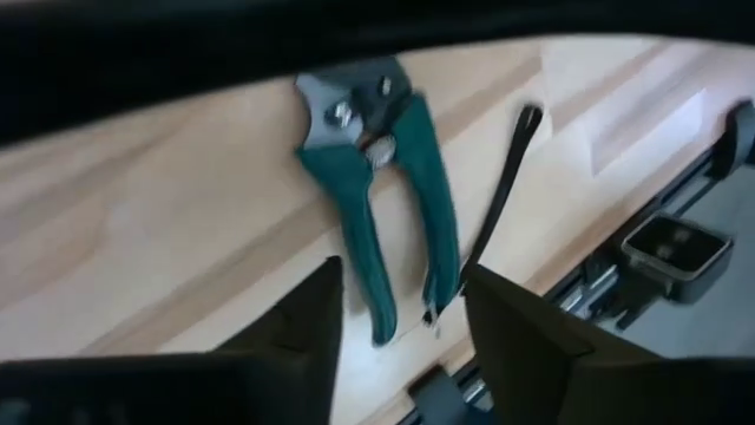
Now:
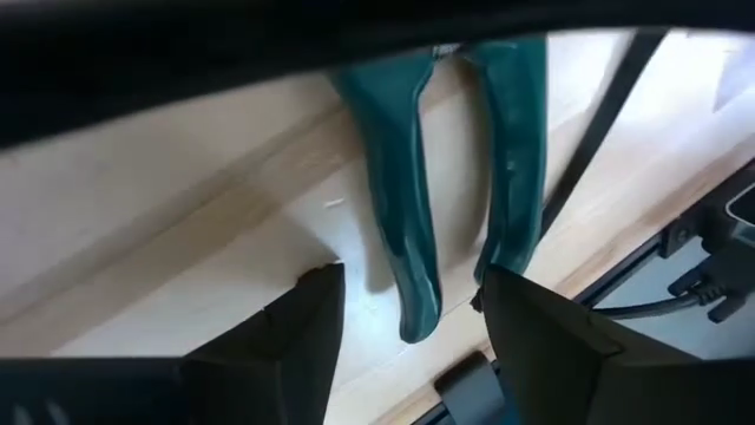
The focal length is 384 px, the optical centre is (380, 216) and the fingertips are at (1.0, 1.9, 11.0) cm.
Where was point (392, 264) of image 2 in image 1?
[361, 290]
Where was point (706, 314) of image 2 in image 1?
[616, 323]
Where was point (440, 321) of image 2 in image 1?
[399, 339]
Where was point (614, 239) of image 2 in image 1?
[536, 274]
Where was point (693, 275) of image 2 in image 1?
[606, 295]
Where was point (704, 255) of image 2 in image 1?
[614, 280]
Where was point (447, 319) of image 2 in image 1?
[406, 338]
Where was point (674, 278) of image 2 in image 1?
[593, 298]
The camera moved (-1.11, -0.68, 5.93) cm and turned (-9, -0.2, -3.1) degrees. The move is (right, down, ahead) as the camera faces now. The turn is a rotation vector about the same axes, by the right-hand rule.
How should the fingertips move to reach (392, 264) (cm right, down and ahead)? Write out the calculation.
In image 1: (361, 290)
Lens distortion: small
Without the rotation = (361, 290) rotated by (9, 0.2, 3.1) degrees = (360, 228)
Shift in y = 228 - 264 = -36 px
Pixels from centre = 228 - 216 = 12 px
Depth = (focal length × move down - pixels from centre × move ahead) / shift = (384 × (-0.68) - 12 × 5.93) / (-36) = (-261.12 - 71.16) / (-36) = -332.28 / (-36) = 9.2 cm
Right of the camera = (x - centre x) × depth / focal length = (392 - 380) × 9.2 / 384 = 0.3 cm
Down from the camera = (y - centre y) × depth / focal length = (264 - 216) × 9.2 / 384 = 1.1 cm
From the fingertips = (right, down, depth) - fingertips = (0.3, 1.1, 9.2) - (1.0, 1.9, 11.0) = (-0.7, -0.8, -1.8) cm
Between the fingers? maybe
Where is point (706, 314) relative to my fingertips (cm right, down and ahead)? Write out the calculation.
In image 1: (616, 323)
Lens distortion: small
Without the rotation = (616, 323) rotated by (9, 0.2, 3.1) degrees = (606, 273)
Shift in x = 606 - 706 = -100 px
Pixels from centre = 606 - 380 = 226 px
Depth = (focal length × move right - pixels from centre × move ahead) / shift = (384 × (-1.11) - 226 × 5.93) / (-100) = (-426.24 - 1340.18) / (-100) = -1766.42 / (-100) = 17.7 cm
Right of the camera ≈ 15.3 cm
Down from the camera ≈ 4.6 cm
From the fingertips = (right, down, depth) - fingertips = (15.3, 4.6, 17.7) - (1.0, 1.9, 11.0) = (14.3, 2.7, 6.7) cm
Between the fingers? no
